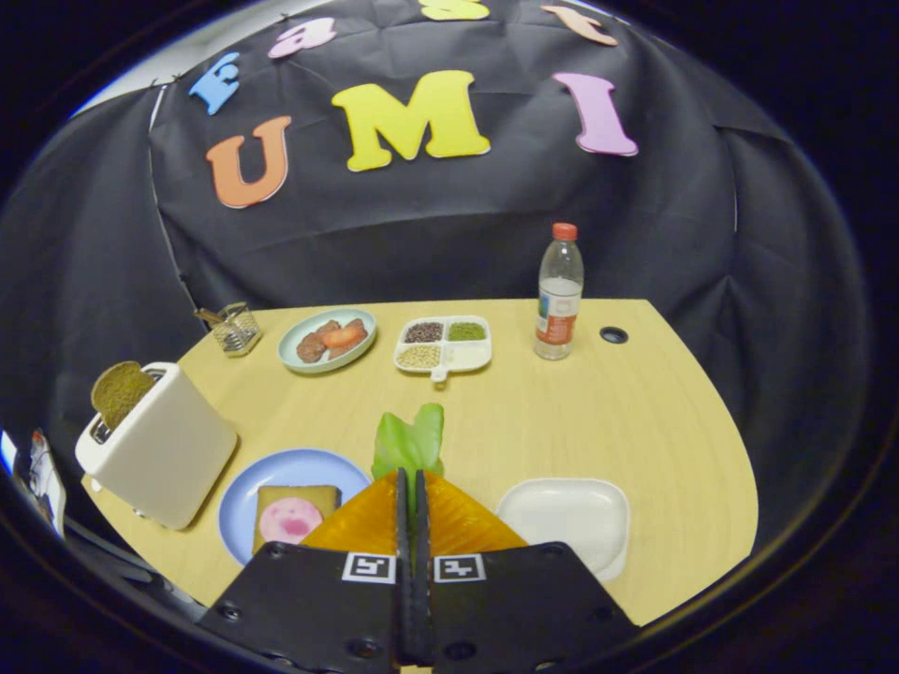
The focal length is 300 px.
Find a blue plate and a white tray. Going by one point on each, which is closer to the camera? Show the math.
Blue plate: pixel (306, 466), depth ≈ 32.0 cm
White tray: pixel (464, 354), depth ≈ 47.7 cm
Depths: 32.0 < 47.7
Closer to the camera: blue plate
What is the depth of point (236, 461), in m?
0.341
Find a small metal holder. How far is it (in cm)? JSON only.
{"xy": [235, 329], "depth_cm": 56.2}
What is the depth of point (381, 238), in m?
0.725
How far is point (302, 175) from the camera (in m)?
0.641
